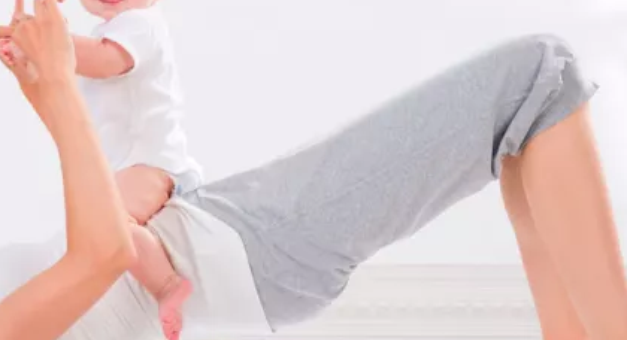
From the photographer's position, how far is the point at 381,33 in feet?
13.7

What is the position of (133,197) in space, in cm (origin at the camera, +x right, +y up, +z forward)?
(-33, -5, 223)

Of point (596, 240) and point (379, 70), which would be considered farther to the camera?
point (379, 70)

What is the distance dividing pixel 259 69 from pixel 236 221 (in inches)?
80.7

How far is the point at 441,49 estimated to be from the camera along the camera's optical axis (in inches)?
165

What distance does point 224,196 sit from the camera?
7.22 ft

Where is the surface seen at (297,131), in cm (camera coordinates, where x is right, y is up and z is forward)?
(-5, 13, 416)

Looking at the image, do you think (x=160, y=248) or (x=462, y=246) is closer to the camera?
(x=160, y=248)

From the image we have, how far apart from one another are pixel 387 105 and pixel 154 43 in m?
0.47

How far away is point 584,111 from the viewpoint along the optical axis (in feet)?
7.02

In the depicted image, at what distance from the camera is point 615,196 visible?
164 inches

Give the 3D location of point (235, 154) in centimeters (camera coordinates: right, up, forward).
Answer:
(-27, 5, 416)

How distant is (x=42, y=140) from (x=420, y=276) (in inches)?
53.3

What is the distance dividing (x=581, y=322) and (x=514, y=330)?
1849mm

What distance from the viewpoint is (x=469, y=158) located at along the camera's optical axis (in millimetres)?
2156

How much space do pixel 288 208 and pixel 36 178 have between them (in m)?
2.16

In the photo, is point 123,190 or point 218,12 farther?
point 218,12

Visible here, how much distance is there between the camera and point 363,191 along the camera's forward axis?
2.15 m

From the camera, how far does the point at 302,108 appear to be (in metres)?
4.16

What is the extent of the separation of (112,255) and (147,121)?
0.51 meters

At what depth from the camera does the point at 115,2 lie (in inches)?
97.2
